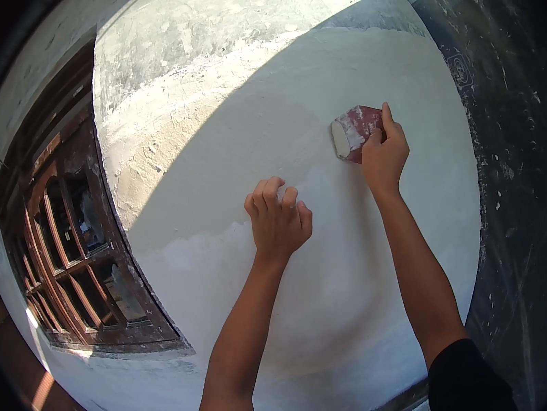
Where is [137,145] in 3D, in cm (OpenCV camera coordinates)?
(-26.0, -11.5, 32.7)

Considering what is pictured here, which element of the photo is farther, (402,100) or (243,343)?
(402,100)

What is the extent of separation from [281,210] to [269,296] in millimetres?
131

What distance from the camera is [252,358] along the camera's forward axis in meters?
0.23

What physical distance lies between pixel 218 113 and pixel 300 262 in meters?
0.31

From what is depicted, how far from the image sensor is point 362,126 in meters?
0.31

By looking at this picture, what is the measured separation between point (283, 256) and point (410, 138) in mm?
364

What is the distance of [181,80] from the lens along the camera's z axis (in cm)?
31.9

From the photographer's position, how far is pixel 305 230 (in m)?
0.34

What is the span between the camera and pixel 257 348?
9.78 inches

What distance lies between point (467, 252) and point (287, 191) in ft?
1.95

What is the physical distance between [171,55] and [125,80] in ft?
0.37

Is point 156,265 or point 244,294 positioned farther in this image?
point 156,265

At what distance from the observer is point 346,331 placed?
1.340 ft

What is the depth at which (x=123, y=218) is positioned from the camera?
344 millimetres

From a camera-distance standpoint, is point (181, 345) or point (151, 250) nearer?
point (151, 250)

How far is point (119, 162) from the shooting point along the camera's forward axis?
1.069ft

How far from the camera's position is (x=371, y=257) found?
39.0 cm

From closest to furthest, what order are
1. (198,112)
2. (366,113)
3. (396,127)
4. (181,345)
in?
(396,127) < (366,113) < (198,112) < (181,345)

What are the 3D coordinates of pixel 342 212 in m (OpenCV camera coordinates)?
(0.125, 0.013, 0.370)

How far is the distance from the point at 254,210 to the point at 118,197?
0.28 meters

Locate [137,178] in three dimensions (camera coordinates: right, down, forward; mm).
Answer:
(-259, -52, 336)

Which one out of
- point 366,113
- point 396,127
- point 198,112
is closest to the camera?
point 396,127
